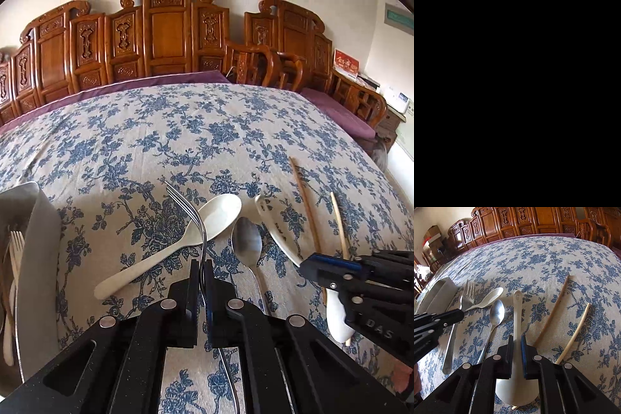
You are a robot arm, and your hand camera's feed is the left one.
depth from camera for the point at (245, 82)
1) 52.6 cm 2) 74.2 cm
2) 74.2 cm
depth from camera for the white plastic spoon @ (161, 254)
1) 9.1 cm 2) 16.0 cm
2) 16.0 cm
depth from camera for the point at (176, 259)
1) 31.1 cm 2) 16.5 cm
2) 16.5 cm
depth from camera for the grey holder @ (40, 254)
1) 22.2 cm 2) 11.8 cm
2) 11.8 cm
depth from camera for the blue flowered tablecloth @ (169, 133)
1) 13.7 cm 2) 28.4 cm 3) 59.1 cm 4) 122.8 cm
2) 28.4 cm
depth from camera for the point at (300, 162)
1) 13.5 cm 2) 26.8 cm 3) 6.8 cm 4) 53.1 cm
2) 26.8 cm
